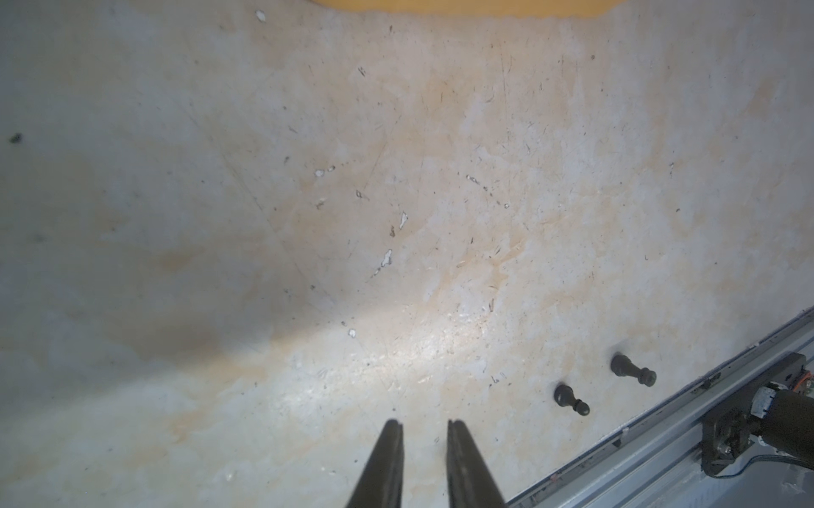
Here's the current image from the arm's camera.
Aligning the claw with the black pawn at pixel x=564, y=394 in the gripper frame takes 11.2 centimetres right and 8.9 centimetres down.
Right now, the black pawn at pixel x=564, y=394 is 16.7 centimetres from the gripper tips.
